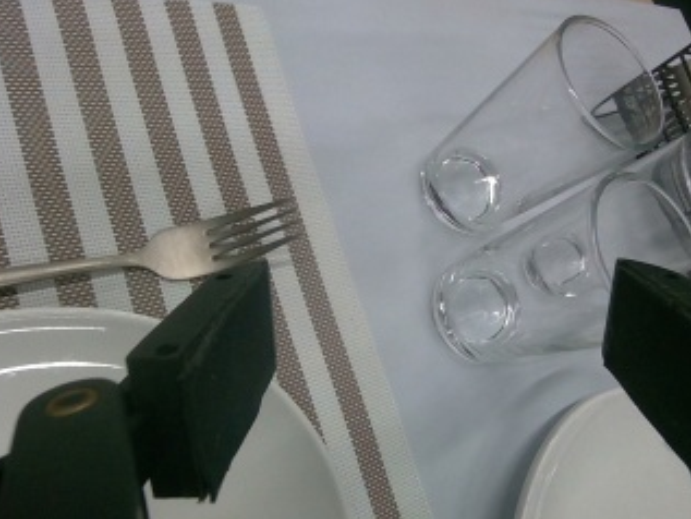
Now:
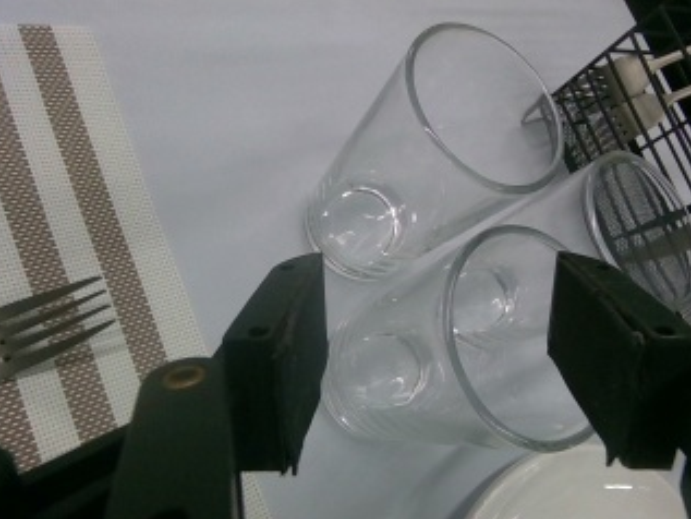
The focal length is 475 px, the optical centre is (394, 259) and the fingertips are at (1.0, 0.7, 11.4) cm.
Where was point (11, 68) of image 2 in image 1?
[208, 35]
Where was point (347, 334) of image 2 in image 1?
[452, 274]
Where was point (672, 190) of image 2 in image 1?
out of view
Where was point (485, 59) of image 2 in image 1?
[601, 48]
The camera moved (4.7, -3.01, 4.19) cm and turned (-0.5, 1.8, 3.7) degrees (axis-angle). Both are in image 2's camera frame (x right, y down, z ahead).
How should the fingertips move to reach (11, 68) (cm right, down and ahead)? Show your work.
In image 1: (208, 35)
Lens distortion: small
Corrected for the turn = (208, 35) rotated by (0.5, -1.8, -3.7) degrees = (175, 40)
Parallax in x = 175 − 11 = 164 px
Pixels from centre = 175 − 394 = -219 px
Depth = (focal length × move right − pixels from centre × move ahead) / parallax = (475 × 4.7 − (-219) × 4.19) / 164 = (2232.5 − (-917.61)) / 164 = 3150.11 / 164 = 19.2 cm
Right of the camera ≈ -15.7 cm
Down from the camera ≈ -7.8 cm
Offset = (right, down, depth) − fingertips = (-15.7, -7.8, 19.2) − (1.0, 0.7, 11.4) = (-16.7, -8.5, 7.8) cm
Between the fingers? no
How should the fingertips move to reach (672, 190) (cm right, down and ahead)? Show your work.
In image 1: out of view, so can't triangulate
Depth ≈ 19.0 cm
Right of the camera = (x − centre x) × depth / focal length = (672 − 394) × 19.0 / 475 = 11.1 cm
Down from the camera = (y − centre y) × depth / focal length = (190 − 259) × 19.0 / 475 = -2.8 cm
Offset = (right, down, depth) − fingertips = (11.1, -2.8, 19.0) − (1.0, 0.7, 11.4) = (10.1, -3.5, 7.6) cm
Between the fingers? no
